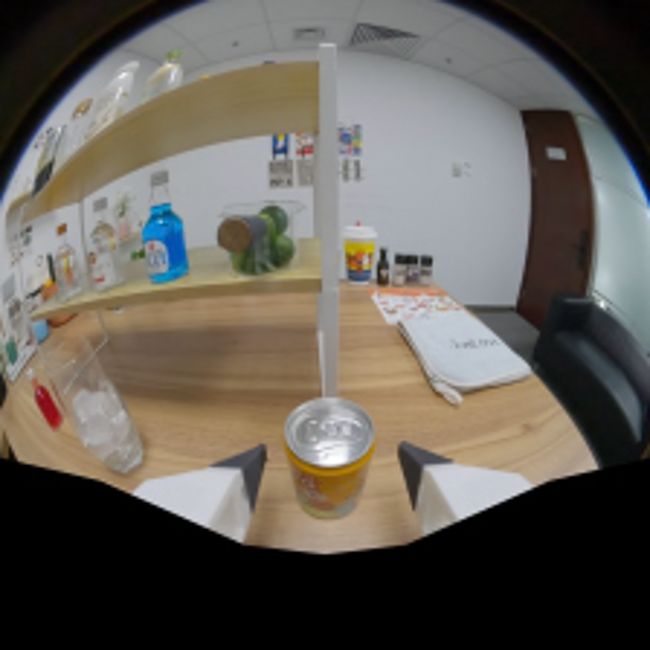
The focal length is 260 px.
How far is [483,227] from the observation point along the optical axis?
1.917m

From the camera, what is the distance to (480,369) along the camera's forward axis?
0.296 m

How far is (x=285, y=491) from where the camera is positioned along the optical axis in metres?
0.182

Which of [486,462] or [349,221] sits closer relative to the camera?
[486,462]

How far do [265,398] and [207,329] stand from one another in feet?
0.756

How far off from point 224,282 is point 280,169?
73.90 inches

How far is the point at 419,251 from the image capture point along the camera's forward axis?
79.11 inches

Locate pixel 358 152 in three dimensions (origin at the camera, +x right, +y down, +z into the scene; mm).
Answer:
(255, -1340, 1595)

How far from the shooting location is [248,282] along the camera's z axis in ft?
0.565

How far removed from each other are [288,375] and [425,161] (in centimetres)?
212.1

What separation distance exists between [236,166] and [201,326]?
1725 millimetres

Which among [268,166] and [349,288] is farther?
[268,166]

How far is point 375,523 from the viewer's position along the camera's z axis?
0.501 ft

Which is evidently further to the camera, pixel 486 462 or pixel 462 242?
pixel 462 242

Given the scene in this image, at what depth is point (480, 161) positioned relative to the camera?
5.232 ft

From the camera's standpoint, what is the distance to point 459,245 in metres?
1.998

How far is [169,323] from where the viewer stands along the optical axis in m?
0.465

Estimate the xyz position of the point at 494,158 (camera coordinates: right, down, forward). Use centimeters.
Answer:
(162.6, -162.1, 156.1)

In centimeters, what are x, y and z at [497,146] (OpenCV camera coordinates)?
(168.1, -176.0, 148.7)

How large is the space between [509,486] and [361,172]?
2053 mm

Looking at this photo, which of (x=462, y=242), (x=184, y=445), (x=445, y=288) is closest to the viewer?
(x=184, y=445)

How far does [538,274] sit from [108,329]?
3.172m

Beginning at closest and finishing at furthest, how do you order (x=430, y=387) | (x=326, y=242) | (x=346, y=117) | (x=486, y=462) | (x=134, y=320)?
(x=326, y=242), (x=486, y=462), (x=430, y=387), (x=134, y=320), (x=346, y=117)
